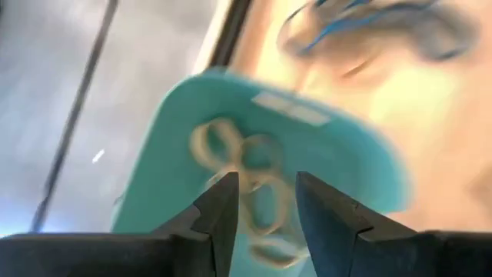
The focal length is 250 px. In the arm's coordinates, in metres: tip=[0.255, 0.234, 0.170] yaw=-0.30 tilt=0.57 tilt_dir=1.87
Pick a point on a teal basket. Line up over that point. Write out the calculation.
Teal basket: at (167, 189)
Going straight down, the gripper lands at: (312, 175)
Gap right in the image ≈ -0.134 m
Gap up in the image ≈ -0.014 m
Image right, in the arm's axes = (cos(yaw), sin(yaw)) = (cos(-0.30), sin(-0.30)) = (0.955, -0.296)
Image up, in the arm's axes = (-sin(yaw), cos(yaw)) = (0.296, 0.955)
Move = gap right × image right + gap up × image up = -0.134 × (0.955, -0.296) + (-0.014) × (0.296, 0.955) = (-0.132, 0.026) m
Goal = tip + move = (0.255, 0.234) + (-0.132, 0.026) = (0.123, 0.260) m
Distance to move = √((-0.132)² + 0.026²) = 0.135 m
Lined up before moving (within 0.02 m)? 0.135 ≥ 0.02, so no
